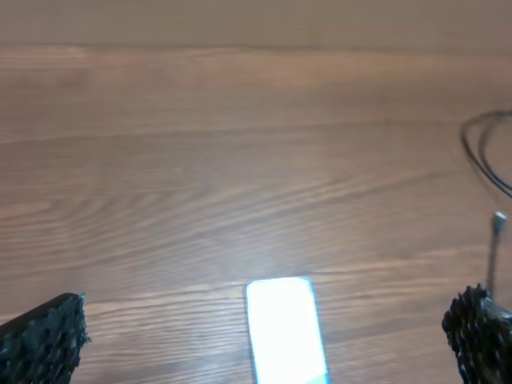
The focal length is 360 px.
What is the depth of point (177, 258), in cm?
40.7
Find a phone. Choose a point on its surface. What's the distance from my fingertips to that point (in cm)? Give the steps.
Where the fingertips would meet: at (252, 313), depth ≈ 9.5 cm
Phone: at (281, 303), depth ≈ 39.9 cm
Forward = object depth − fingertip depth = 39.9 − 9.5 = 30.4 cm
Right of the fingertips ≈ 2.9 cm
Down from the fingertips ≈ 9.6 cm
Total distance = √(forward² + right² + down²) = √(30.4² + 2.9² + 9.6²) = 32.0 cm
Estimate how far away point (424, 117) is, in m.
0.584
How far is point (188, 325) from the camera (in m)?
0.376
